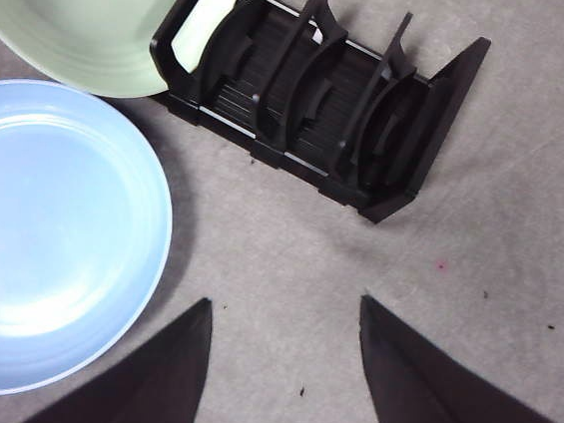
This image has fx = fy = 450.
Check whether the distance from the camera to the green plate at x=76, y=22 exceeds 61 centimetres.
nope

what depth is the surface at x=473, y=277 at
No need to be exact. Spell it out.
thirty-three centimetres

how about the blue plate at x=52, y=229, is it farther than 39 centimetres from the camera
nope

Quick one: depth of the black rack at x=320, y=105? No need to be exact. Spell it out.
thirty-four centimetres

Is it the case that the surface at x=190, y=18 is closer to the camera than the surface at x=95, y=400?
nope

